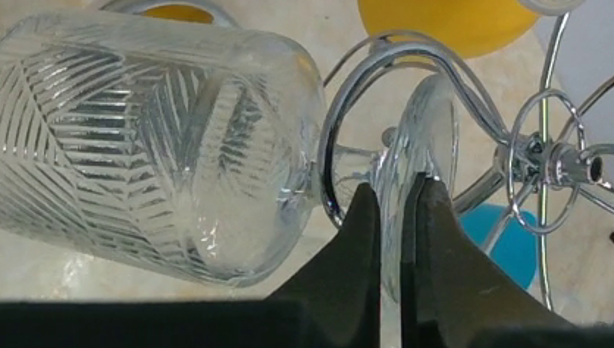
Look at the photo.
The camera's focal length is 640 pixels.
If I'm looking through this camera, how far away is pixel (212, 2)? Round it.
Pixel (212, 2) sits about 49 centimeters away.

i need the depth for pixel (434, 176)
Round it.
Pixel (434, 176) sits about 16 centimeters away.

How far away does pixel (59, 260) sit from the point where this was shot? Round it.
Depth: 47 centimeters.

What's the length of the vector from pixel (59, 260) to pixel (434, 176)? Round it.
Around 37 centimeters, point to point.

For this image, determine the depth of pixel (397, 159). Round it.
Close to 15 centimeters.

Farther one, pixel (219, 94) or pixel (338, 50)?
Pixel (338, 50) is farther.

